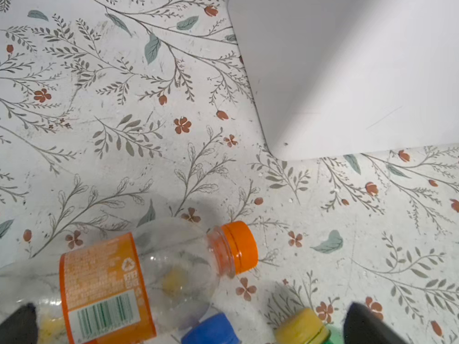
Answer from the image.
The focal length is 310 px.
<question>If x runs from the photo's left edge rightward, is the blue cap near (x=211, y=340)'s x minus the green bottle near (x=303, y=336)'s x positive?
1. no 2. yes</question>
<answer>1</answer>
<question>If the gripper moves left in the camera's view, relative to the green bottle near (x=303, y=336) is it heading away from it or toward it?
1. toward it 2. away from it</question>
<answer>2</answer>
